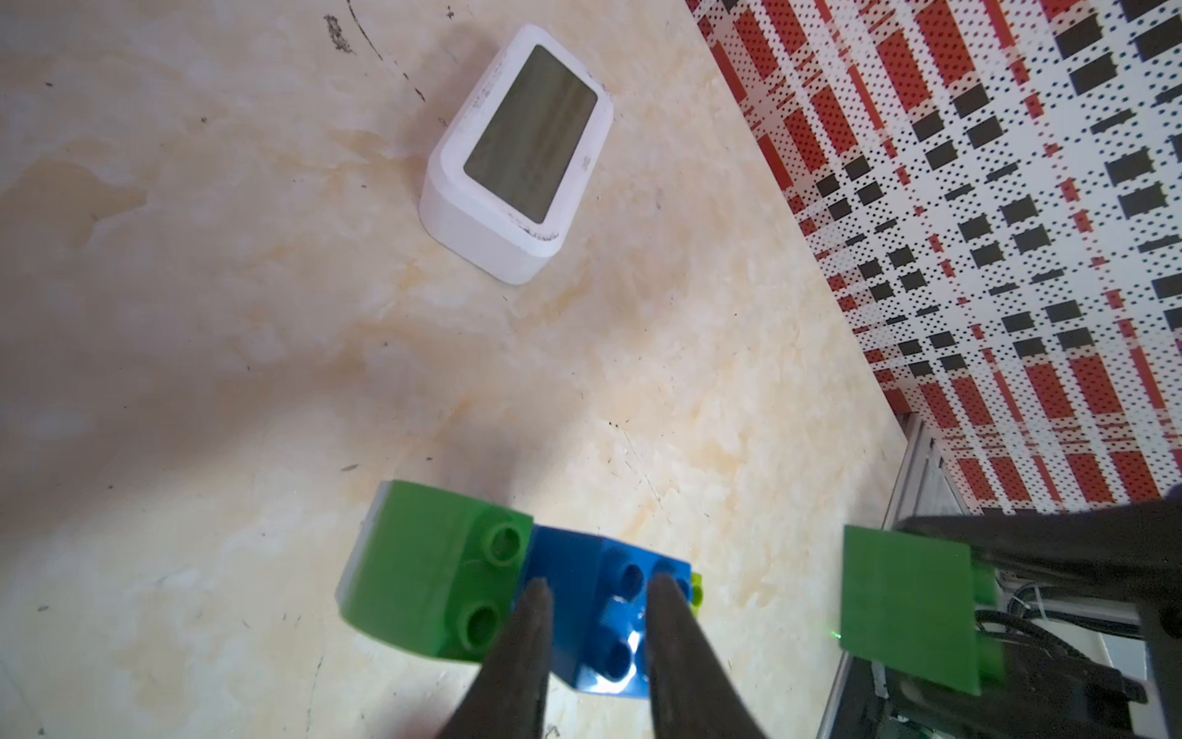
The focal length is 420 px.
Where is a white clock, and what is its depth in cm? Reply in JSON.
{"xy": [514, 155], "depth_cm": 22.3}
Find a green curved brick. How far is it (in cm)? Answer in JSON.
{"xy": [433, 573], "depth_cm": 9.2}
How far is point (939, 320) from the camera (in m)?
0.48
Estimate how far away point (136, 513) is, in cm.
15.2
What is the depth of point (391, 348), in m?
0.21
